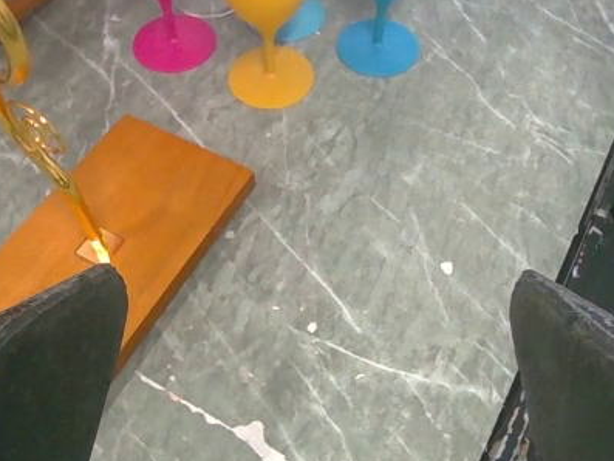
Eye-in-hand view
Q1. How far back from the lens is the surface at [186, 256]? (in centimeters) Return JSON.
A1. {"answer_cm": 46.4}

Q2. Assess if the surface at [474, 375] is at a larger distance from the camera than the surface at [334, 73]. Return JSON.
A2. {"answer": false}

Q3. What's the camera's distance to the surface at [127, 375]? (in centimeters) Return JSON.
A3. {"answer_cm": 44.0}

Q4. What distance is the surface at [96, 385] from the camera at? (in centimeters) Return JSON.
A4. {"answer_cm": 13.5}

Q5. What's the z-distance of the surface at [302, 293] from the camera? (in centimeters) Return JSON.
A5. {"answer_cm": 46.9}

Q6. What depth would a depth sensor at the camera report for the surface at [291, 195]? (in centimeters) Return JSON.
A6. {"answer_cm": 51.2}

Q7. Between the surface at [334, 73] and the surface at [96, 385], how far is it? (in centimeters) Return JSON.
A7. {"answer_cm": 47.9}

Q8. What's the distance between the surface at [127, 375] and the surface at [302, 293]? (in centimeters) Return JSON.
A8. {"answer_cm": 12.6}

